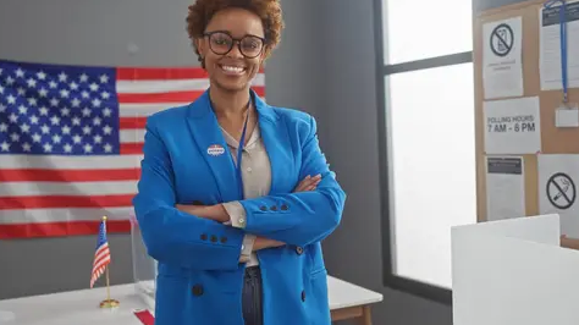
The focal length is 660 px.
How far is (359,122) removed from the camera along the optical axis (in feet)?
13.2

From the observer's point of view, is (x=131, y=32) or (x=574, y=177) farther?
(x=131, y=32)

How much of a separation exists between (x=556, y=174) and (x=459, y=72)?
95 cm

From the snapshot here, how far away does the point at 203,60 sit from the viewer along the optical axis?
70.8 inches

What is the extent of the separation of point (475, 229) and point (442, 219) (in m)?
2.24

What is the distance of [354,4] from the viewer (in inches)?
158

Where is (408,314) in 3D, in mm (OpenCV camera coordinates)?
(655, 837, 3659)

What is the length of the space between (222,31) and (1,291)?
2365 mm

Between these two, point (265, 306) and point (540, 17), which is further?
point (540, 17)

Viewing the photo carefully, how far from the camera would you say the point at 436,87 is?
11.7ft

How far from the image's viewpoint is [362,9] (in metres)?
3.95

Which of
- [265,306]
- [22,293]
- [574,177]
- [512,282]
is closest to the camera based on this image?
[512,282]

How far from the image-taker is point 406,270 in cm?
382

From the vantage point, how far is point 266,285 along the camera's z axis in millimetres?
1655

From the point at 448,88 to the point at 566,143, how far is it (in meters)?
0.99

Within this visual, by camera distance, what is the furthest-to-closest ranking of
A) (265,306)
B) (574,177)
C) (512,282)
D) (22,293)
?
(22,293)
(574,177)
(265,306)
(512,282)

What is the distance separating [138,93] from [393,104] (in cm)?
147

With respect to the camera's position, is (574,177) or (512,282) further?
(574,177)

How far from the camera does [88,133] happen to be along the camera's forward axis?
363 centimetres

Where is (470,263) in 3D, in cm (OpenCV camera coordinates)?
(38, 21, 139)

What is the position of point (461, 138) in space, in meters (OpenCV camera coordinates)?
(0.88, -0.12, 3.41)

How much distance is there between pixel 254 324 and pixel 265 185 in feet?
1.18

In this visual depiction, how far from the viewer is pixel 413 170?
12.4ft
